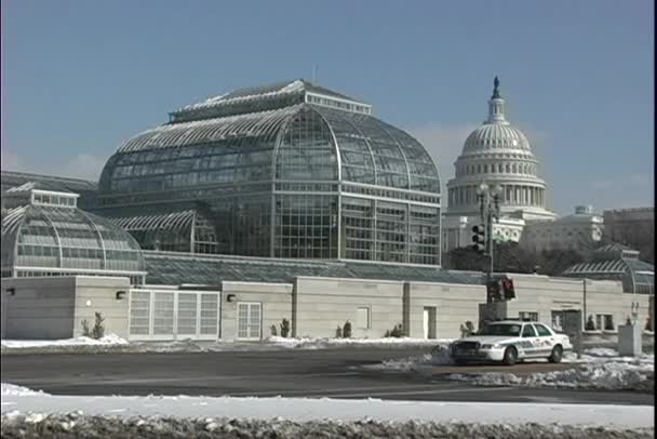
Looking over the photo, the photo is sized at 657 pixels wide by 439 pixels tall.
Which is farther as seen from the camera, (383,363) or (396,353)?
(396,353)

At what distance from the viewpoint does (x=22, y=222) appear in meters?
59.3

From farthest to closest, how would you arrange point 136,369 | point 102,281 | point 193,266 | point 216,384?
point 193,266, point 102,281, point 136,369, point 216,384

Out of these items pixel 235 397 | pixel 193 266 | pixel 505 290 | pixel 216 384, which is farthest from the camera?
pixel 193 266

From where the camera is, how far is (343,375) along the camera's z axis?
28953mm

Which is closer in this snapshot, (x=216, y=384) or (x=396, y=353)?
(x=216, y=384)

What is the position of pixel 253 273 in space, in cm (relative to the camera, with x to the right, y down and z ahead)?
(-446, 318, 6825)

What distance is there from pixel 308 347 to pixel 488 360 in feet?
62.2

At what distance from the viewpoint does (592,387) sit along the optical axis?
2541cm

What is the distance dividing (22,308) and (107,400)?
133ft

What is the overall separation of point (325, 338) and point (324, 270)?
451 inches

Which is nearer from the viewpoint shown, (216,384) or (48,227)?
(216,384)

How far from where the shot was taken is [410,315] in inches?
2758

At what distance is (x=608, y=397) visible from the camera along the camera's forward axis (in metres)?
22.7

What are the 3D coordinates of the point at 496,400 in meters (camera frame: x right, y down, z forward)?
(3.02, 3.25, 20.62)

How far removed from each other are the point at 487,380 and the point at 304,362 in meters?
11.2

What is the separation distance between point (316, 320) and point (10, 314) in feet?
56.4

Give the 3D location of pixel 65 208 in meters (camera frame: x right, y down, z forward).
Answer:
(-15.27, -0.66, 66.69)

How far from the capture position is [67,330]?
179ft

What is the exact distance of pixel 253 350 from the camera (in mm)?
49750

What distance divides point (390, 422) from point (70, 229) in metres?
51.0

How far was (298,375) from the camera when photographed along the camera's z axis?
2869cm

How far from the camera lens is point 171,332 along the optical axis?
5919 centimetres
